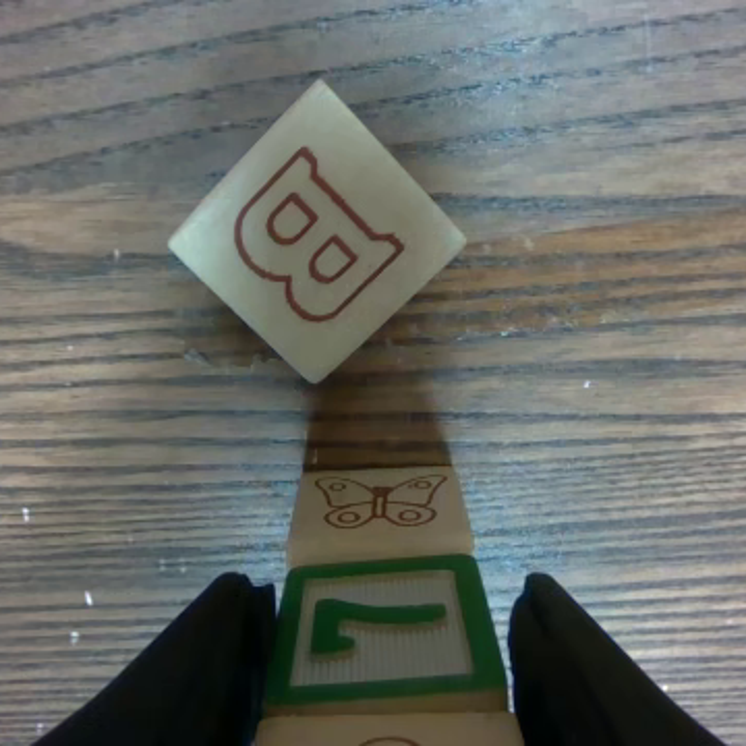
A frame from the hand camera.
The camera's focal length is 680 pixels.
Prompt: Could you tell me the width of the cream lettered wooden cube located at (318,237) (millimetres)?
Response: around 30 millimetres

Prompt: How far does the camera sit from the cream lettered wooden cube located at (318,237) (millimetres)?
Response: around 91 millimetres

